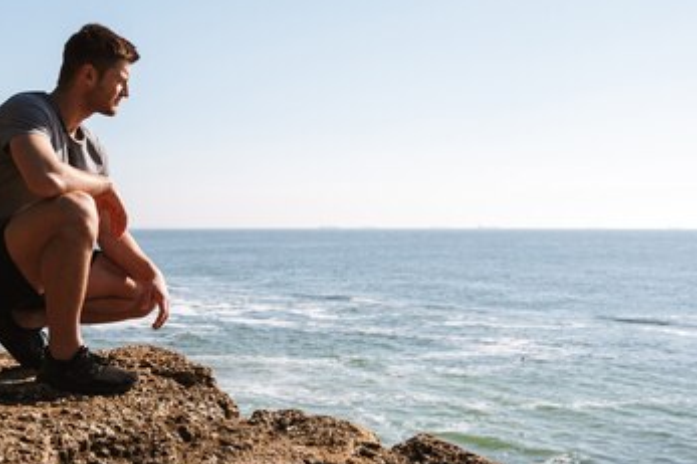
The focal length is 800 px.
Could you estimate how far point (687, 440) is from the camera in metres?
18.5

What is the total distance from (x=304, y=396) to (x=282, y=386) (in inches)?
53.7

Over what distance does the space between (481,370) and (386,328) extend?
35.4ft

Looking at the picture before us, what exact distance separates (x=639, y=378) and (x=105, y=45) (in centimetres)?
2553

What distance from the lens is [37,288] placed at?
165 inches

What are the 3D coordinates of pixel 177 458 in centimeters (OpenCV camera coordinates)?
(-83, 110, 377)

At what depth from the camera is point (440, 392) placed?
22.2 meters

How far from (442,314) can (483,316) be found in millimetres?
2171

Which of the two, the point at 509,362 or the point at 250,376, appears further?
the point at 509,362

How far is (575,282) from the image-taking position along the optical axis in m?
74.5

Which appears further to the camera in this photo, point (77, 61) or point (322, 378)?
point (322, 378)

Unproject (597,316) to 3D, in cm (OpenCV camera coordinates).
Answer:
(1403, 483, 4582)

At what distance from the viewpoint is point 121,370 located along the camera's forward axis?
4305 mm

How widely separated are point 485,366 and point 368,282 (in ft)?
137

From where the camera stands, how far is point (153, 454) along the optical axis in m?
3.73

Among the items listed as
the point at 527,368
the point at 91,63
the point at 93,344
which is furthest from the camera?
the point at 527,368

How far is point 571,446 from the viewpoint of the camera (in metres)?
17.4

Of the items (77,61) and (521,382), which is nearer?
(77,61)

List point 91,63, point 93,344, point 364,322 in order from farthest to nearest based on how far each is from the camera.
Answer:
point 364,322, point 93,344, point 91,63

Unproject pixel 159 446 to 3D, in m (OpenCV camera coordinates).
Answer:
(-0.92, 1.05, 3.79)

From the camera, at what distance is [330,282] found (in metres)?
68.1

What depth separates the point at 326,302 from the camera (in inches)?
1934

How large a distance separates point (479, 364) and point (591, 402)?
584 centimetres
